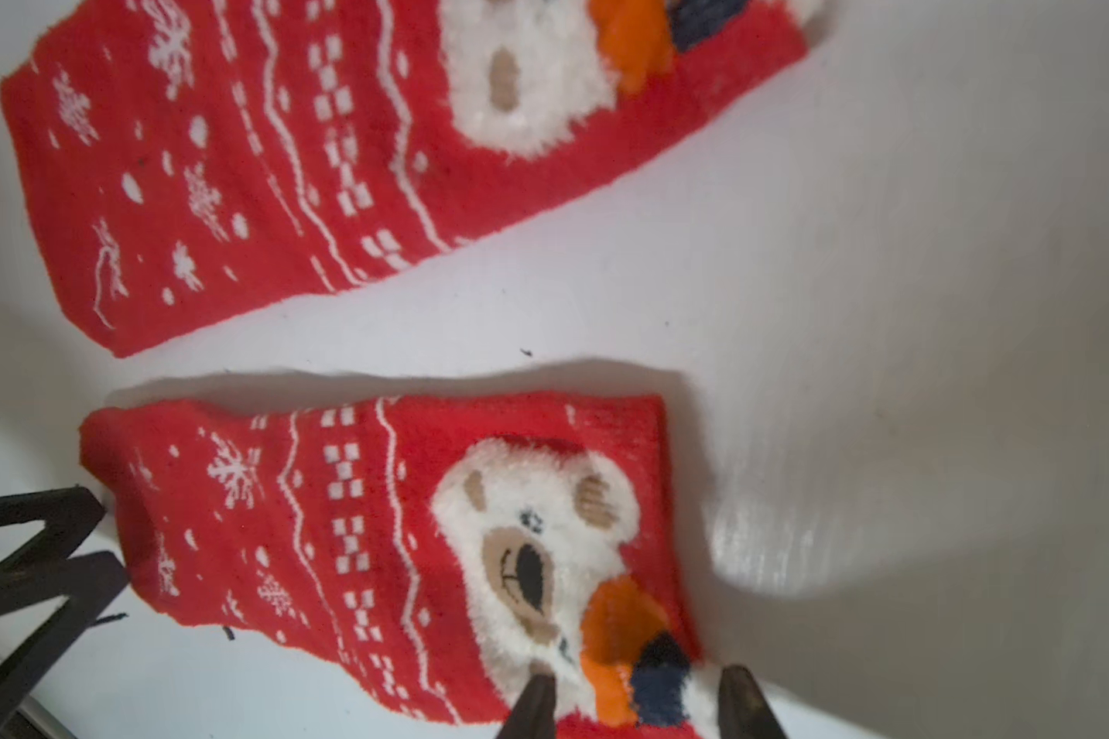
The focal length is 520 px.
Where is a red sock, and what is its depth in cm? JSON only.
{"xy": [443, 542], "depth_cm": 11.7}
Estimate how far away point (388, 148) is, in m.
0.10
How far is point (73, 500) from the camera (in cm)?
19.5
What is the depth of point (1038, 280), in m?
0.07
